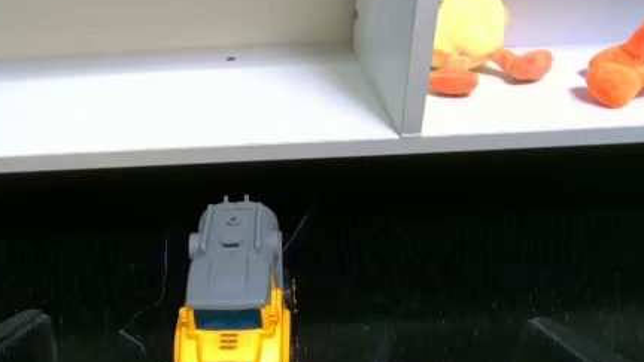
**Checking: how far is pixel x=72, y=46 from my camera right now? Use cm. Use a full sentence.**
The camera is separated from pixel x=72, y=46 by 43.8 cm.

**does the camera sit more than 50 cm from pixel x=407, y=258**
no

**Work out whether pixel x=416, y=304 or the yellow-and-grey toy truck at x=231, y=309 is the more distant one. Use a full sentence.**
Ranking pixel x=416, y=304 and the yellow-and-grey toy truck at x=231, y=309 by depth, the farther comes out as pixel x=416, y=304.

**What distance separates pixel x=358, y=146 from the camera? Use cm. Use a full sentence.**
In camera coordinates, pixel x=358, y=146 has a depth of 30.0 cm.

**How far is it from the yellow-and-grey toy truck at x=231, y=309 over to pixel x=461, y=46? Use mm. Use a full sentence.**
Measured point to point, the yellow-and-grey toy truck at x=231, y=309 and pixel x=461, y=46 are 244 mm apart.

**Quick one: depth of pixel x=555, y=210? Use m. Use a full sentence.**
From the lens, pixel x=555, y=210 is about 0.418 m away.

